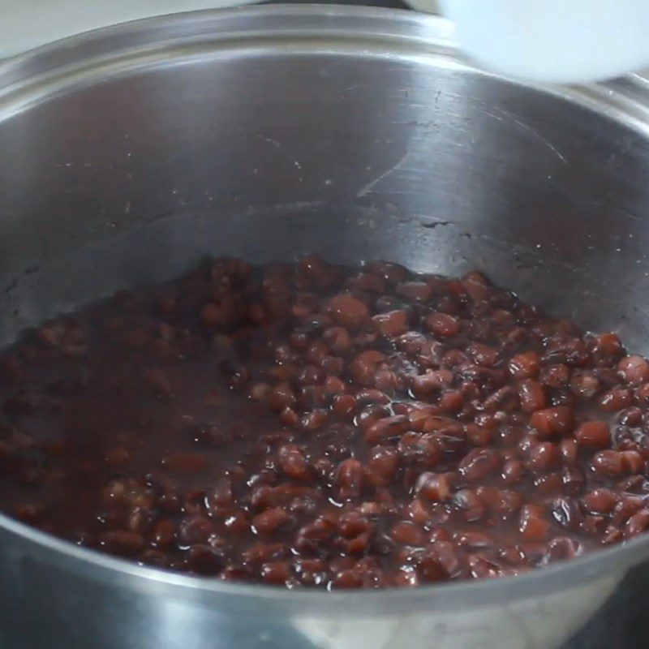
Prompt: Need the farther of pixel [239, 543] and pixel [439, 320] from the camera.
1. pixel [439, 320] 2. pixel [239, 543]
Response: 1

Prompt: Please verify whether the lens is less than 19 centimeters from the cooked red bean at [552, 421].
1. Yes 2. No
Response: 2

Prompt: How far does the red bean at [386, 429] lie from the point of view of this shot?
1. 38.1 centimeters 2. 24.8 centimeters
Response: 1

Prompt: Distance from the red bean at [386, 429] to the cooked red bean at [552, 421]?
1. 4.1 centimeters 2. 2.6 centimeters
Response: 1

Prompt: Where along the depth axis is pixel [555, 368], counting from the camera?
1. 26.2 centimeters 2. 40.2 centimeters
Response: 2

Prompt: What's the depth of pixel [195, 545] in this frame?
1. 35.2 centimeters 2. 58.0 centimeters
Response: 1

